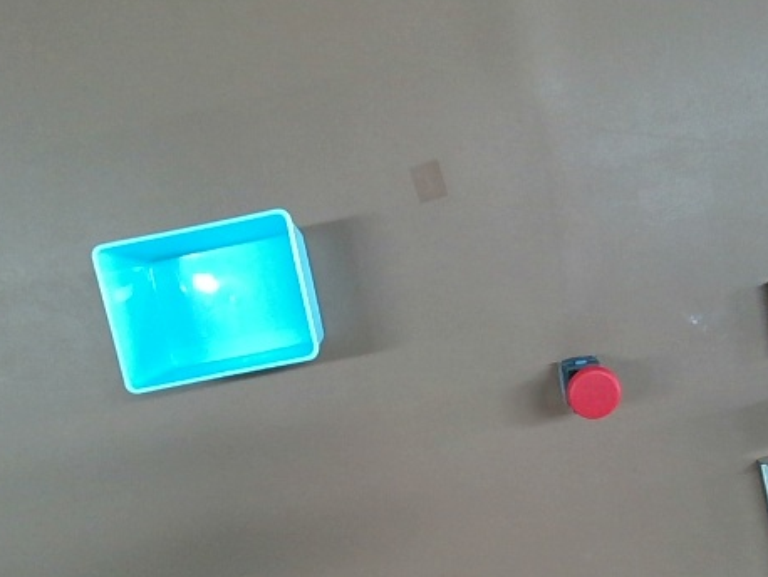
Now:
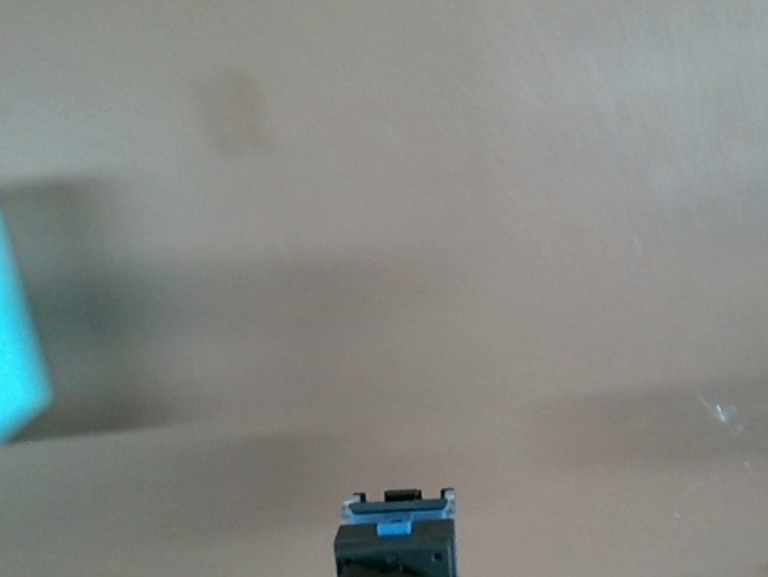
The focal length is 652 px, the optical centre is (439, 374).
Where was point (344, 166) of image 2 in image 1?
[484, 202]
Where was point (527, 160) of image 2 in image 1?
[576, 192]
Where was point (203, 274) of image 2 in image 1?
[413, 262]
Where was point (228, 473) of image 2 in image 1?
[424, 374]
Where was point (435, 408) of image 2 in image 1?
[537, 327]
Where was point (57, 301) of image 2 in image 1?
[336, 282]
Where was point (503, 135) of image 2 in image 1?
[563, 180]
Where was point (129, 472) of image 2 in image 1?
[369, 377]
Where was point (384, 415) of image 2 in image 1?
[510, 333]
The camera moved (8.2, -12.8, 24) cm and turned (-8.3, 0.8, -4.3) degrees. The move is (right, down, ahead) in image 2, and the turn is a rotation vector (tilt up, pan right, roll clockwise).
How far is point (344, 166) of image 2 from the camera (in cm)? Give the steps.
In image 1: (484, 202)
Lens distortion: small
With the camera's turn undone = (484, 202) rotated by (8.3, -0.8, 4.3) degrees = (494, 100)
Disparity in x = 494 − 344 = 150 px
Pixels from centre = 494 − 439 = 55 px
Depth = (focal length × move right − pixels from centre × move ahead) ÷ disparity = (652 × 8.2 − 55 × 24) ÷ 150 = (5346.4 − 1320) ÷ 150 = 4026.4 ÷ 150 = 26.8 cm
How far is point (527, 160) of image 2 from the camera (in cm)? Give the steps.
In image 1: (576, 192)
Lens distortion: small
With the camera's turn undone = (576, 192) rotated by (8.3, -0.8, 4.3) degrees = (591, 97)
Disparity in x = 591 − 527 = 64 px
Pixels from centre = 591 − 439 = 152 px
Depth = (focal length × move right − pixels from centre × move ahead) ÷ disparity = (652 × 8.2 − 152 × 24) ÷ 64 = (5346.4 − 3648) ÷ 64 = 1698.4 ÷ 64 = 26.5 cm
